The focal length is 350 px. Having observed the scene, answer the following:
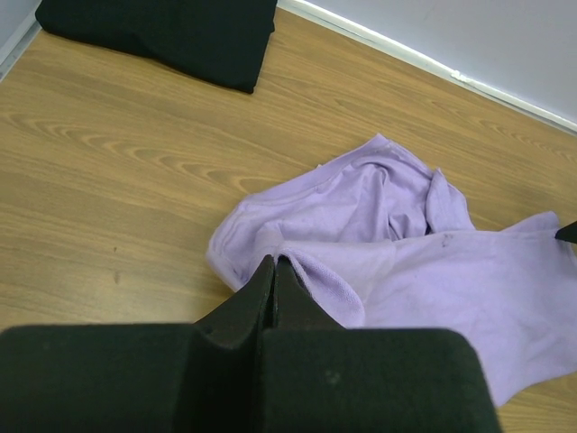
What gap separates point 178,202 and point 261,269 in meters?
0.257

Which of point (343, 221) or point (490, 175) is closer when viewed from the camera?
point (343, 221)

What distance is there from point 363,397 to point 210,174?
14.55 inches

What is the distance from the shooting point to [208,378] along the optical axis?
0.140 ft

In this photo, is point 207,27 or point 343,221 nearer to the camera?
point 343,221

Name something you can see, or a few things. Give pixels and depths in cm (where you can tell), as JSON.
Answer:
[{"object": "black shirt", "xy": [181, 37], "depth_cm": 41.2}, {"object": "lavender shirt", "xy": [406, 262]}]

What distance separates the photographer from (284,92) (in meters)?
0.461

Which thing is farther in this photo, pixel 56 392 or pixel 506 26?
pixel 506 26

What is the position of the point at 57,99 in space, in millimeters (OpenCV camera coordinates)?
(-241, -125, 359)

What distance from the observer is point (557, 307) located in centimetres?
43.7

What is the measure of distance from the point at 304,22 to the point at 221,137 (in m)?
0.260

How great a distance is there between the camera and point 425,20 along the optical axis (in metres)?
0.546

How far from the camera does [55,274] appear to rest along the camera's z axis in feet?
0.982

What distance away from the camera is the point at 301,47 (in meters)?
0.504

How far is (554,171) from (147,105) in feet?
2.071

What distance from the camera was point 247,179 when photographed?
394 millimetres

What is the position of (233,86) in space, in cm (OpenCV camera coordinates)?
(-7.0, -16.5, 42.8)

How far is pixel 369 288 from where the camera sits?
0.333m
